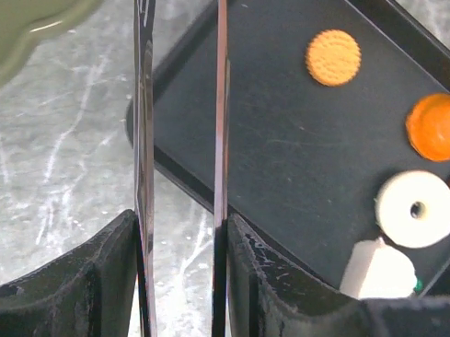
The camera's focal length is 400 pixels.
What displacement of the white doughnut at <415, 188>, in camera-frame left/right, up/down and forward/back, would make it coincide with the orange pastry at <442, 122>?
A. right by 25 mm, down by 58 mm, forward by 1 mm
B. left by 25 mm, up by 58 mm, forward by 1 mm
C. right by 25 mm, up by 58 mm, forward by 1 mm
D. left by 25 mm, down by 58 mm, forward by 1 mm
=> C.
To reach the orange pastry, does the round cookie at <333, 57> need to go left or right, judging by the image?
A. right
B. left
=> A.
Find the black tray at <320, 146> in the image. Is the white doughnut to the right or left of it?
A. left
B. right
=> B.
Is the round cookie less broad than 23 mm?
A. Yes
B. No
=> B.
With respect to the image's vertical axis, is the round cookie displaced down or up from the orange pastry?
A. up
B. down
=> A.
On screen, must the black tray at <320, 146> move down or up to reach the round cookie?
A. up
B. down
=> A.
